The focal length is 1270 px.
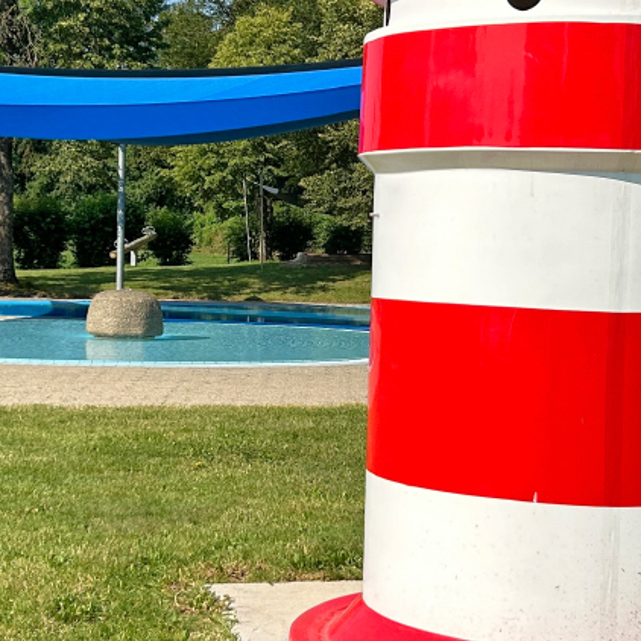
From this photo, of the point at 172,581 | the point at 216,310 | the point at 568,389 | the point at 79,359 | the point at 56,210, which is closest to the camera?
the point at 568,389

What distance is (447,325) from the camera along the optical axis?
3258 mm

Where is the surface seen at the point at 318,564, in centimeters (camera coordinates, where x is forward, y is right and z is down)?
(463, -1, 89)

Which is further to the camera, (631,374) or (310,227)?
(310,227)

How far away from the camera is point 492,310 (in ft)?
10.4

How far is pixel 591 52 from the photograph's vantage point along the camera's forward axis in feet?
10.1

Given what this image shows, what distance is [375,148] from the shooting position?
348cm

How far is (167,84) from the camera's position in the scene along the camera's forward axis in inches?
553

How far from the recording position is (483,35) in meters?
3.15

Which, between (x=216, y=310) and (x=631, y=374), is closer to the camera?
(x=631, y=374)

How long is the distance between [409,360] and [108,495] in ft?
8.93

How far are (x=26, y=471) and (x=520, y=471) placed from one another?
12.0ft

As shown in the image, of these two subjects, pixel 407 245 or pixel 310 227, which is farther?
pixel 310 227

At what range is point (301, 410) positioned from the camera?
8.62 m

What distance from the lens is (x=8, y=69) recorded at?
14301mm

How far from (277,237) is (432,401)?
31.1 metres

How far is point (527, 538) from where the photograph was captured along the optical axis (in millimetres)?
3151

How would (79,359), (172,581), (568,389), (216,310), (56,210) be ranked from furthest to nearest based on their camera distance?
(56,210) > (216,310) > (79,359) > (172,581) > (568,389)

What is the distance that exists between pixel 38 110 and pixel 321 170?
1827cm

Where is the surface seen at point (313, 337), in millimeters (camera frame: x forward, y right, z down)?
(15944, -84, 221)

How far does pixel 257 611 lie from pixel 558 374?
4.59ft

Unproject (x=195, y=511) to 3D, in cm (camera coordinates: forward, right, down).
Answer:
(544, -54, 82)

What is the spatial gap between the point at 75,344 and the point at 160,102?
2.80 meters
